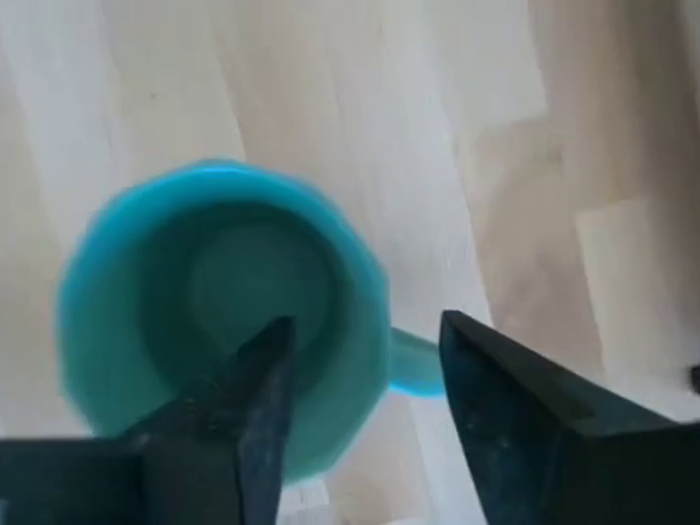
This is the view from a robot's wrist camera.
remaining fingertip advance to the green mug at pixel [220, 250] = 4 inches.
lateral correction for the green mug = Left.
